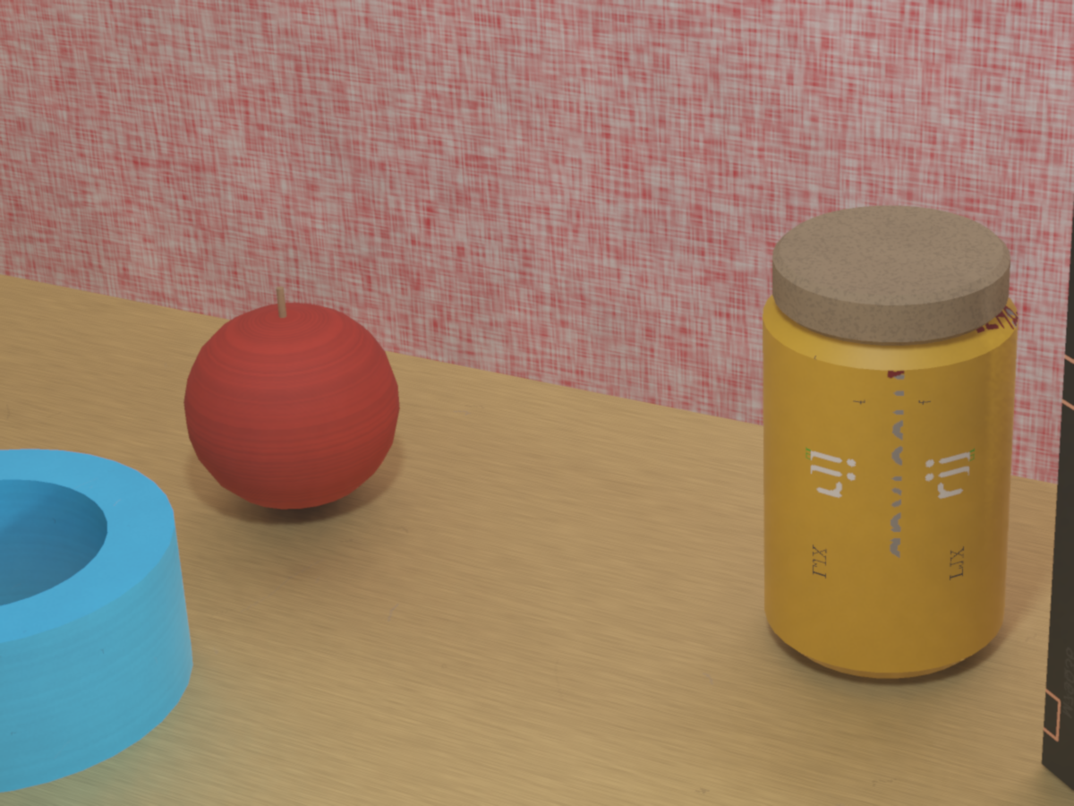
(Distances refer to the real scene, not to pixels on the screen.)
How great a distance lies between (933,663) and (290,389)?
0.726 feet

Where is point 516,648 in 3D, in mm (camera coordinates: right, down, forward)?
(-6, 74, 735)

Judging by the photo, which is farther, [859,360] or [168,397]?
[168,397]

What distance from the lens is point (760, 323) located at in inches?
40.59

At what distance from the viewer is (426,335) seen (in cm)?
112.1

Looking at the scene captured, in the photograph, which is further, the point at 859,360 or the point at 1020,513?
the point at 1020,513

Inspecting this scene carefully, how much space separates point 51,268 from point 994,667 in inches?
25.38

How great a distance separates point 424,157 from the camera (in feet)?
3.535

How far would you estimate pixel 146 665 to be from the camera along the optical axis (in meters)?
0.698

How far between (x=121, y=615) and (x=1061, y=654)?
10.13 inches

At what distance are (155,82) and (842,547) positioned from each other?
1.805 feet

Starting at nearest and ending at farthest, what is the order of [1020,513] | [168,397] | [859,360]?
1. [859,360]
2. [1020,513]
3. [168,397]

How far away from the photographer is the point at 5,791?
2.240ft

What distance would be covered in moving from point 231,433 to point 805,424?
0.660 ft

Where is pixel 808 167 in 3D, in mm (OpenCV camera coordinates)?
(110, -95, 988)

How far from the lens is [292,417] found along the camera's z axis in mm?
777

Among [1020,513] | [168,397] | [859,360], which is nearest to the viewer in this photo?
[859,360]

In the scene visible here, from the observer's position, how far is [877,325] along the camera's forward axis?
2.154ft

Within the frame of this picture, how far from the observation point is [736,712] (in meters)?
0.700

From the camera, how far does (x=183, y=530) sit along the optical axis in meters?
0.808

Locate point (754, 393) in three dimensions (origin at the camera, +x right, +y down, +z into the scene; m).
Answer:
(0.093, -0.004, 1.048)

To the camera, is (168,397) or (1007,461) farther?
(168,397)

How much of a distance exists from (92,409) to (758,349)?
29.6 centimetres
